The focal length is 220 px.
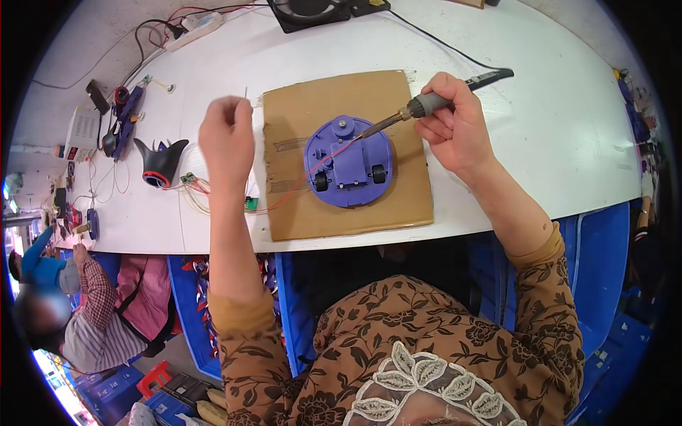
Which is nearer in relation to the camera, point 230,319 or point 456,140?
point 456,140

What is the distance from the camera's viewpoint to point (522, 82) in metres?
0.240

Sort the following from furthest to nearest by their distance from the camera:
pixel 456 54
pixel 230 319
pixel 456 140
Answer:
pixel 456 54
pixel 230 319
pixel 456 140

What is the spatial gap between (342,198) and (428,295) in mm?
241

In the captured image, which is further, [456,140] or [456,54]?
[456,54]

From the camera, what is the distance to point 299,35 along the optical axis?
0.885 feet

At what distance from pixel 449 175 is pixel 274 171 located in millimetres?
239

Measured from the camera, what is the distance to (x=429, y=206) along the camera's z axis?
269 mm

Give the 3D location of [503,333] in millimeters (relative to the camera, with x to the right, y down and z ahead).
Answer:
(202, 146, 184)

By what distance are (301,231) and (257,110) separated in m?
0.194

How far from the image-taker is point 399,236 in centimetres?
27.9

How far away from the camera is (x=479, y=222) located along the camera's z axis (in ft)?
0.864

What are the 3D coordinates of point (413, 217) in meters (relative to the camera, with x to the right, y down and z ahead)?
(0.095, 0.003, 0.273)

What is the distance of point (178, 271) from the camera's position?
52.0 cm

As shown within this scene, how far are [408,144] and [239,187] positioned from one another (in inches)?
8.34

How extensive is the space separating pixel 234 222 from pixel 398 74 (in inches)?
11.55

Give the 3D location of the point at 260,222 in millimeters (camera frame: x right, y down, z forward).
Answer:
(-113, 9, 295)

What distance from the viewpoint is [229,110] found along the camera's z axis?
21.0 cm

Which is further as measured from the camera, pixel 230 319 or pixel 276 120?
pixel 276 120

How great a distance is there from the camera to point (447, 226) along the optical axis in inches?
10.74

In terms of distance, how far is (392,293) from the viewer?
0.346 m

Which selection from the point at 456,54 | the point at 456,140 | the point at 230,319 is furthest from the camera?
the point at 456,54

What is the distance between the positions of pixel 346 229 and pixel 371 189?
6.2cm
